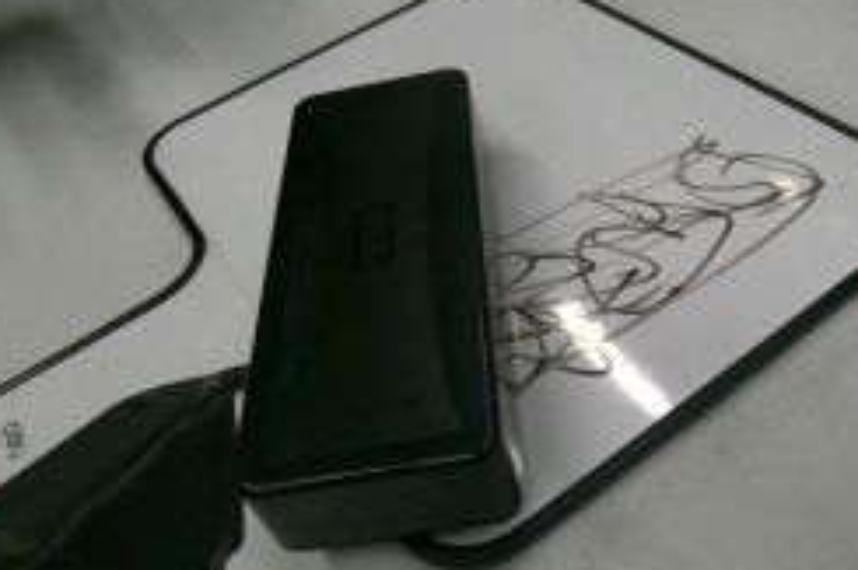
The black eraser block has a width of 5 cm.
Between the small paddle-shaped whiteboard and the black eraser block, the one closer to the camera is the black eraser block.
